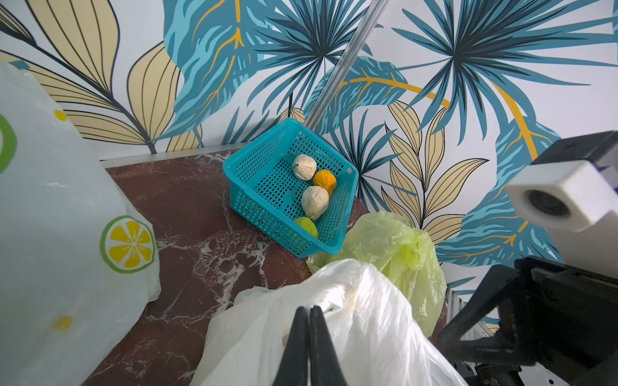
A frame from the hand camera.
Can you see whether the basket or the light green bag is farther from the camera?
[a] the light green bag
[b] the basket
b

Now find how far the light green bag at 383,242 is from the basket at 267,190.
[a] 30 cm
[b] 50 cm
a

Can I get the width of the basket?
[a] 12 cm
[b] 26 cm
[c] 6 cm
b

